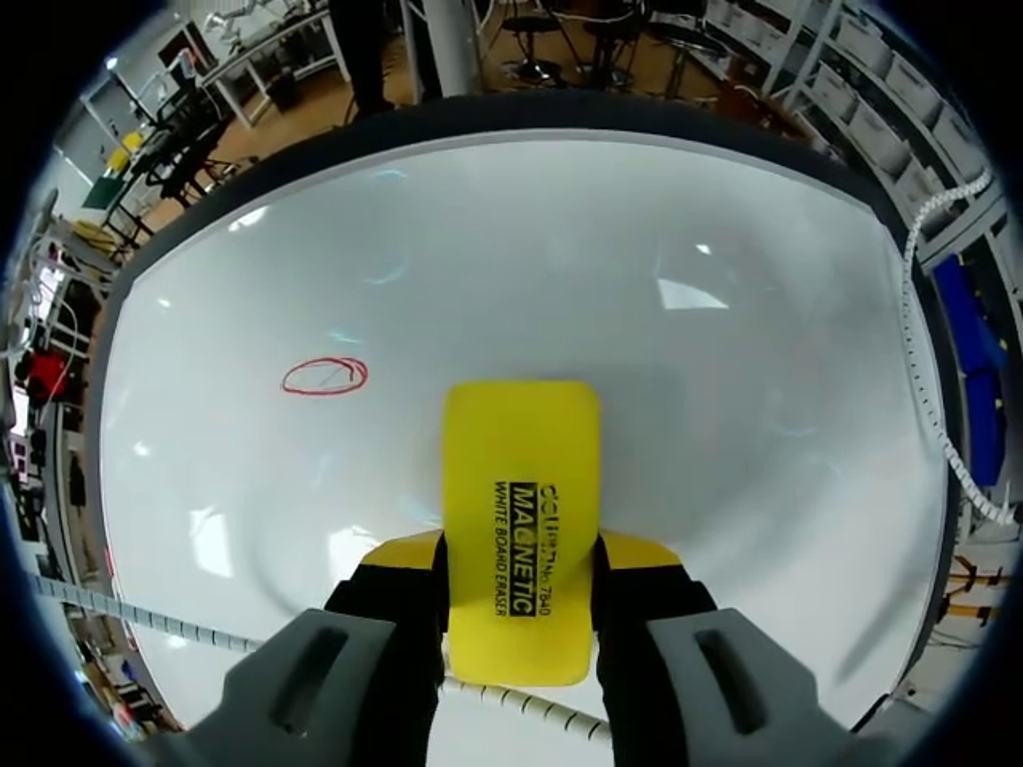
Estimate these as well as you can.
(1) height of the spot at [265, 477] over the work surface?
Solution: 0.0 cm
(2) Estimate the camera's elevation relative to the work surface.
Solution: 12.9 cm
